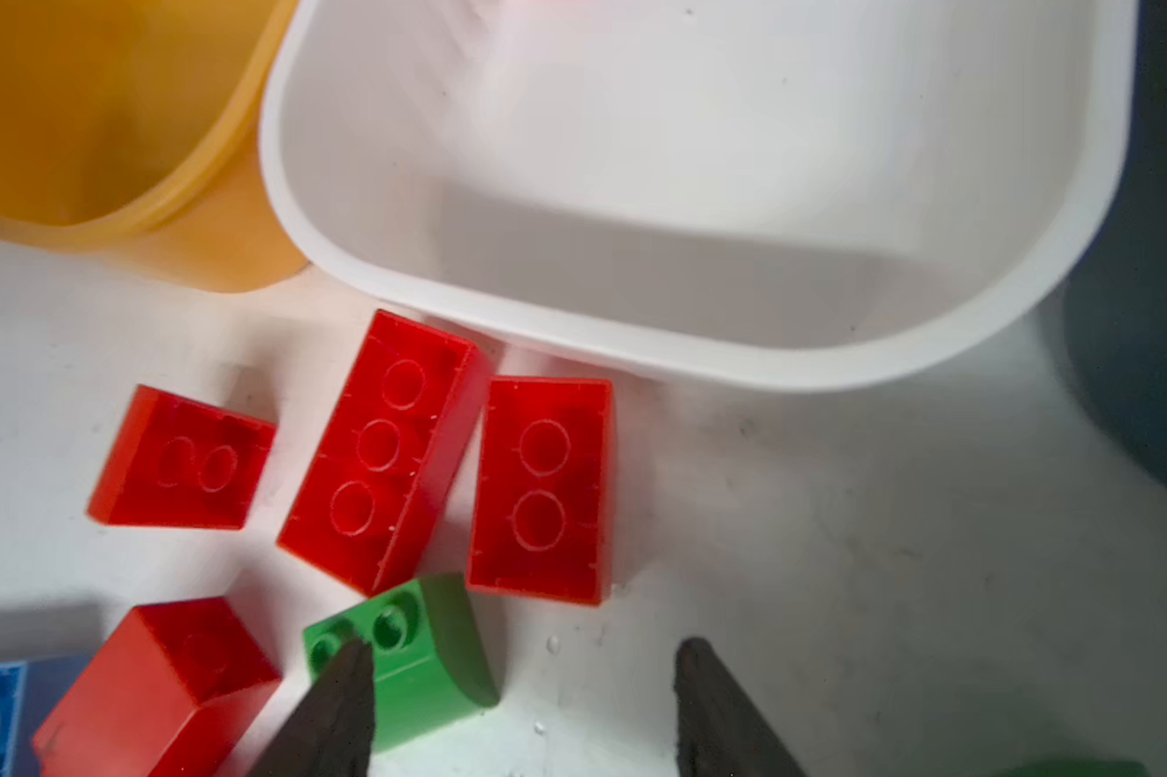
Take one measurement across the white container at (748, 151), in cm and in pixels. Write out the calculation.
Real size ≈ 16.1 cm
Edges: (264, 98), (1129, 98)
Size in pixels = 1129 - 264 = 865 px
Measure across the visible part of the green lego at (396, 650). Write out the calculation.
Real size ≈ 3.4 cm
Edges: (375, 598), (429, 731)
Size in pixels = sqrt((429 - 375)^2 + (731 - 598)^2) = 144 px
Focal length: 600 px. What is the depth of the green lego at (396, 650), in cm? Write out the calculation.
Distance from the camera = focal length * real size / size in pixels = 600 * 3.4 / 144 = 14.2 cm
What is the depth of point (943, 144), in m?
0.150
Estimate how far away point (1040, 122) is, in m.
0.104
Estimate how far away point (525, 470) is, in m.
0.145
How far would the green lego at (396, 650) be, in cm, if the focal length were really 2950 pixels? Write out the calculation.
Distance from the camera = focal length * real size / size in pixels = 2950 * 3.4 / 144 = 69.7 cm
